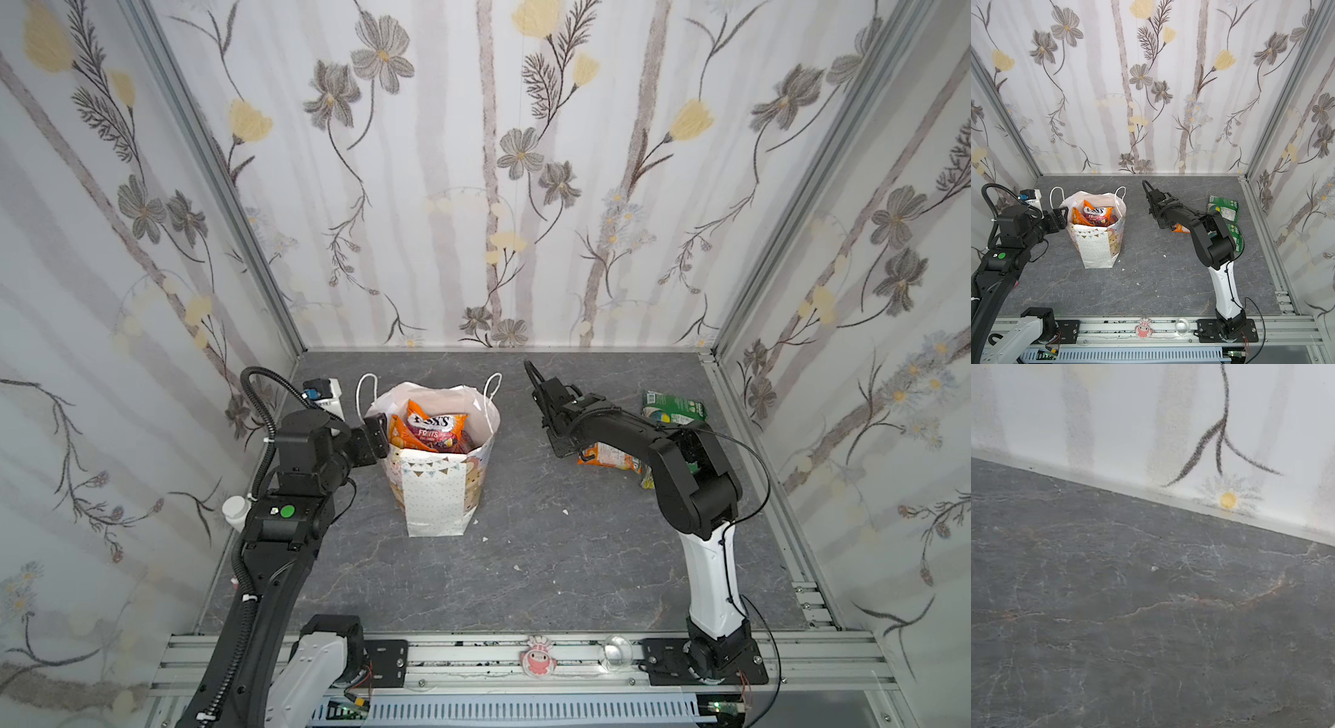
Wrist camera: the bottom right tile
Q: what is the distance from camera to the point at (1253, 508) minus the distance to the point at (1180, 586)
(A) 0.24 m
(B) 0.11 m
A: (B)
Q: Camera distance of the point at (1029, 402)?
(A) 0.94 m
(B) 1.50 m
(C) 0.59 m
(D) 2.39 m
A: (C)
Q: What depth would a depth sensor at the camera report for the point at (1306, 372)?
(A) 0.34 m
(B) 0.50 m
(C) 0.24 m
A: (B)
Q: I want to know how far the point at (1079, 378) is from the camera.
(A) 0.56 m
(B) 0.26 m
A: (A)
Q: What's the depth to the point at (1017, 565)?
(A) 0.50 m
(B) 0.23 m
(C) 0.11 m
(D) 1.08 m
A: (A)
